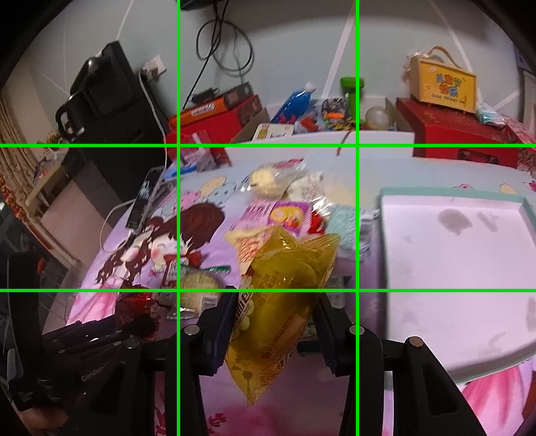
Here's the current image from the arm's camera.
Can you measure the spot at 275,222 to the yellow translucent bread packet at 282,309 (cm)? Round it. approximately 16 centimetres
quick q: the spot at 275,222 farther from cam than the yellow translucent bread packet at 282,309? yes
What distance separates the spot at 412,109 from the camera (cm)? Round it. approximately 35 centimetres
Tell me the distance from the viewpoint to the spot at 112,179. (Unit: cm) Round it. approximately 49 centimetres
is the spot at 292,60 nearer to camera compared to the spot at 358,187 no
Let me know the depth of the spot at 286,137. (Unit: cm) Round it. approximately 38 centimetres
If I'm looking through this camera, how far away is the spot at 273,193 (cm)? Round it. approximately 29 centimetres
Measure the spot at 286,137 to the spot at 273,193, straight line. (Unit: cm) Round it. approximately 17 centimetres
